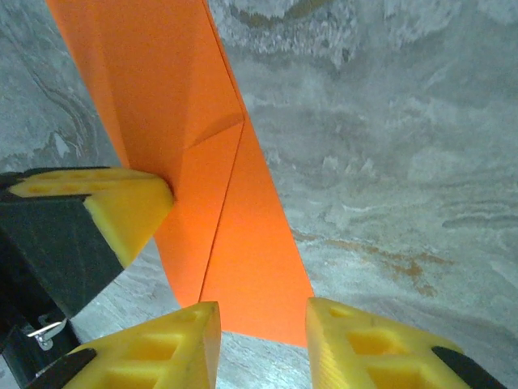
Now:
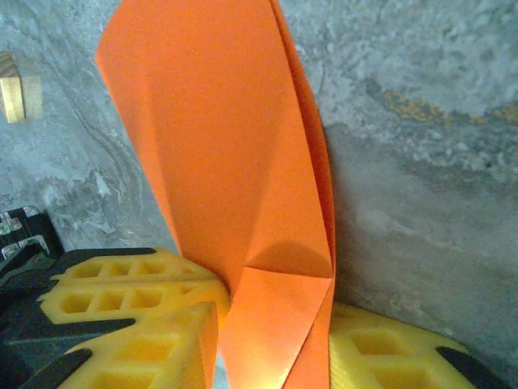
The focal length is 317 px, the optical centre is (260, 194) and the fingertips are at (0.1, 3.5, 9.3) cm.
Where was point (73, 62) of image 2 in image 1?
[31, 32]
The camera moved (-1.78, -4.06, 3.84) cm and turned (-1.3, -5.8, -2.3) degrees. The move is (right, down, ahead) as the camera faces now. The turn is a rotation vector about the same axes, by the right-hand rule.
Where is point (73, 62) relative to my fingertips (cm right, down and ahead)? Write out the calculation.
In image 1: (31, 32)
Lens distortion: small
With the camera's turn undone = (31, 32) rotated by (1.3, 5.8, 2.3) degrees = (81, 25)
Disparity in y = 25 - 62 = -37 px
Pixels from centre = 25 - 194 = -169 px
Depth = (focal length · move down - pixels from centre · move ahead) / disparity = (317 · (-4.06) - (-169) · 3.84) / (-37) = (-1287.02 - (-648.96)) / (-37) = -638.06 / (-37) = 17.2 cm
Right of the camera = (x - centre x) · depth / focal length = (73 - 260) · 17.2 / 317 = -10.1 cm
Down from the camera = (y - centre y) · depth / focal length = (62 - 194) · 17.2 / 317 = -7.2 cm
Offset = (right, down, depth) - fingertips = (-10.1, -7.2, 17.2) - (0.1, 3.5, 9.3) = (-10.2, -10.7, 7.9) cm
Between the fingers? no
